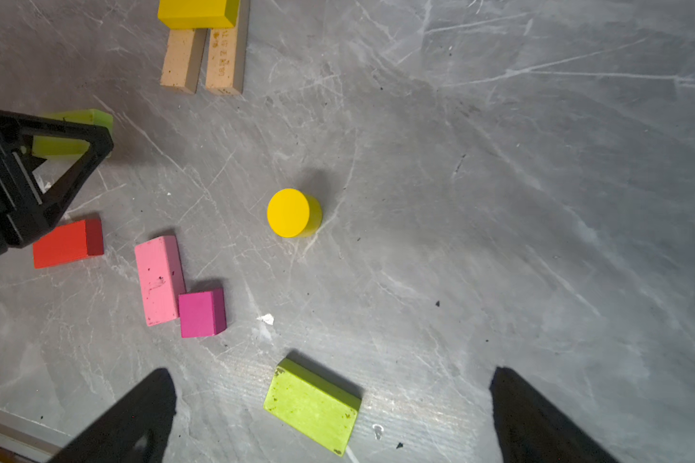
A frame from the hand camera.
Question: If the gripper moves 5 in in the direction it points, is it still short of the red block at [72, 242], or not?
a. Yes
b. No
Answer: a.

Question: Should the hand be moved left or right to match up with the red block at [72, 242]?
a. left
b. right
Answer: a.

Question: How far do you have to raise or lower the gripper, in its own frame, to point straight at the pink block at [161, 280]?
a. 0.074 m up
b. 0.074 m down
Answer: b.

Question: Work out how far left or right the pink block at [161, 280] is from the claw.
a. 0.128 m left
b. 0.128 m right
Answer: a.

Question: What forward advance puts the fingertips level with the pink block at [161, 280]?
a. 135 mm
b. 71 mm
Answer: a.

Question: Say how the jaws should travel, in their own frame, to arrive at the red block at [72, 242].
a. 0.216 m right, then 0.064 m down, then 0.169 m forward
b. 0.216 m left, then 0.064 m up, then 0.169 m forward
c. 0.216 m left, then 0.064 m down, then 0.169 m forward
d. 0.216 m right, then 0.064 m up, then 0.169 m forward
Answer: c.

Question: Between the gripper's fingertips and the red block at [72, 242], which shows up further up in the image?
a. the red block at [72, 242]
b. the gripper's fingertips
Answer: a.

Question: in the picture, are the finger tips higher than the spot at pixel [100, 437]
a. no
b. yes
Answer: b.

